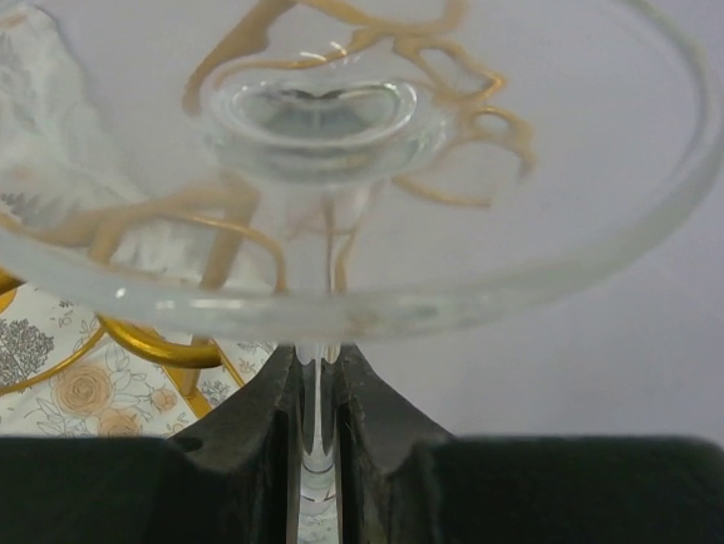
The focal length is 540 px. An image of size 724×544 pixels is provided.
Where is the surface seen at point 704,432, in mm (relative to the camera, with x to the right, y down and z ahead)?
(181, 85, 298)

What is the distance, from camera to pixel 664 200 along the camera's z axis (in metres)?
0.175

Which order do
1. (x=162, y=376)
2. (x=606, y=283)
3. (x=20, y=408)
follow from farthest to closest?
(x=162, y=376), (x=20, y=408), (x=606, y=283)

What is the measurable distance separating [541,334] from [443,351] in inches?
3.28

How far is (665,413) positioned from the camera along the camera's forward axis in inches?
12.12

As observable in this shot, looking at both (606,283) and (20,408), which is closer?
(606,283)

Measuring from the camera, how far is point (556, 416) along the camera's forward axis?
0.361m

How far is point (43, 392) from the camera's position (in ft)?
1.211

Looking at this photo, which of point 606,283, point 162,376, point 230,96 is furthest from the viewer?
point 162,376

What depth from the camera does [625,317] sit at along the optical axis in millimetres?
293

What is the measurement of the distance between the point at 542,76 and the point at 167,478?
17.6cm

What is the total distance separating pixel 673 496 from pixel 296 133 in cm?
12.2

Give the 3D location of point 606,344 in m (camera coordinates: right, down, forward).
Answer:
(0.134, 0.040, 0.309)

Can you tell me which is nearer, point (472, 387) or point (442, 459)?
point (442, 459)

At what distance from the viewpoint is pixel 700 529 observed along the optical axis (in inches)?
1.26

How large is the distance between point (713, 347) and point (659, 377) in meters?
0.035

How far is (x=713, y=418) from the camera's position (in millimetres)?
292

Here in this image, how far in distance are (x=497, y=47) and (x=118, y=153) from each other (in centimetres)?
12.0

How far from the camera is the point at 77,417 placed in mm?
371

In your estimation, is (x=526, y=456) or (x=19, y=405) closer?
(x=526, y=456)

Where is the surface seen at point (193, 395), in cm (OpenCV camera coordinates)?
(-13.1, 9.5, 41.1)

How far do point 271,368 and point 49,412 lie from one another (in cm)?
33.4

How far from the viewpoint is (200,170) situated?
0.133 metres
